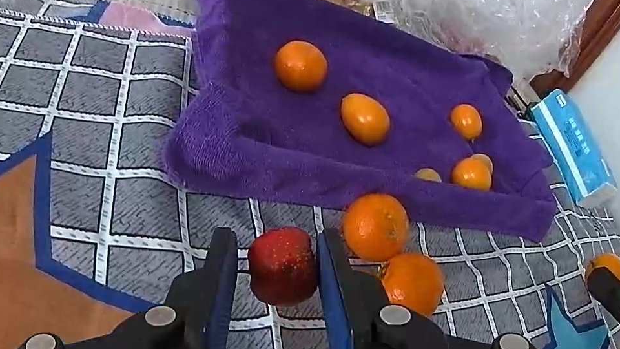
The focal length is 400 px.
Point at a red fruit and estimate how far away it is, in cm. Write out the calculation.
Pixel: (283, 272)
Edge pixels: (249, 270), (315, 263)
Size in the image = sqrt((315 - 249)^2 + (270 - 263)^2) = 66 px
Actual size ≈ 1.9 cm
Distance = focal length * actual size / size in the image = 400 * 1.9 / 66 = 11.5 cm
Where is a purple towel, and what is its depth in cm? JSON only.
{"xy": [248, 137], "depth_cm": 20.6}
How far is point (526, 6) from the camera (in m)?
0.33
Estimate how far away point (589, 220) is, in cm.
39.7
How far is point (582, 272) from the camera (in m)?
0.29
